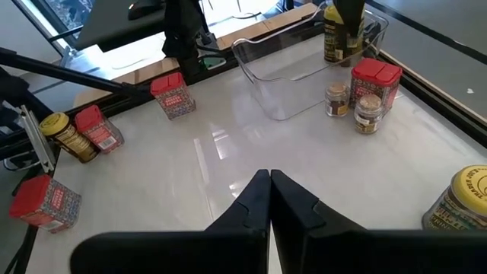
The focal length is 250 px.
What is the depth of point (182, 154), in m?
0.479
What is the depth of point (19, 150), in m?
0.601
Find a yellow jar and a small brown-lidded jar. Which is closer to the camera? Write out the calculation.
Yellow jar: at (457, 212), depth ≈ 23.5 cm
Small brown-lidded jar: at (369, 109), depth ≈ 37.6 cm
Compare the depths: 23.5 < 37.6
Closer to the camera: yellow jar
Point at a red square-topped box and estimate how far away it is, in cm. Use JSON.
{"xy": [376, 75], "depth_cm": 37.9}
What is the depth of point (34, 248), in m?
0.417
